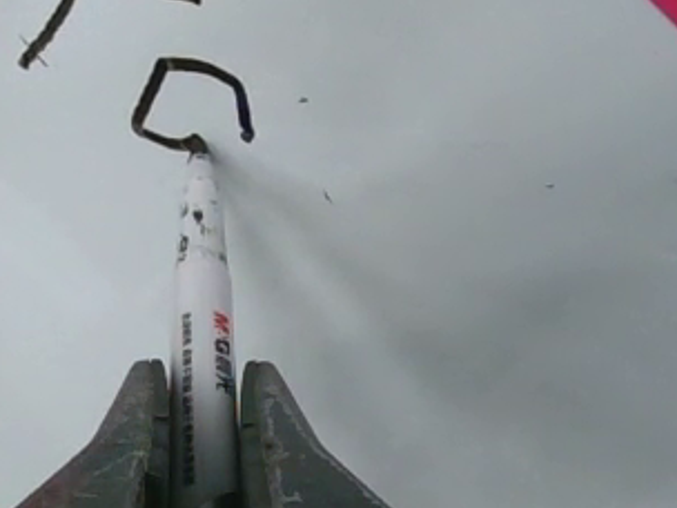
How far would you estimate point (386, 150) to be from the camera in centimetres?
16.1

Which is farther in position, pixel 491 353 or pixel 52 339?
pixel 52 339

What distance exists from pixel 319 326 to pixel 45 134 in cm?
7.4

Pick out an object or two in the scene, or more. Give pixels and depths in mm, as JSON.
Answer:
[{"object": "white marker", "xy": [201, 286], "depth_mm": 150}]

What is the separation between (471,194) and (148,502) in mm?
86

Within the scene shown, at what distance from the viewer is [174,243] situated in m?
0.20

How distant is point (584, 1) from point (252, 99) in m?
0.06

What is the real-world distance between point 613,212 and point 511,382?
0.136ft

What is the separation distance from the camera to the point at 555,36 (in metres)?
0.14

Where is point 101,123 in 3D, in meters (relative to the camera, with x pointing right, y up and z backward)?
(-0.049, 0.027, -0.195)

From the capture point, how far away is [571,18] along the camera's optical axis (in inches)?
5.25

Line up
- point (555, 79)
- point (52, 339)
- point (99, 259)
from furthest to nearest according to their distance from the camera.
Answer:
point (52, 339) > point (99, 259) > point (555, 79)

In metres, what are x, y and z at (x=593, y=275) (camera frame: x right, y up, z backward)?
(0.039, -0.003, -0.153)

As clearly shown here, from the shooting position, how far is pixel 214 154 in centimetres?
18.3

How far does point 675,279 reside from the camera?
14.6cm

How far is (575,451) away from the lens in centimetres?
17.5

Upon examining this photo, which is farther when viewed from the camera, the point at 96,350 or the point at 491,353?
the point at 96,350

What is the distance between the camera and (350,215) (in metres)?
0.17
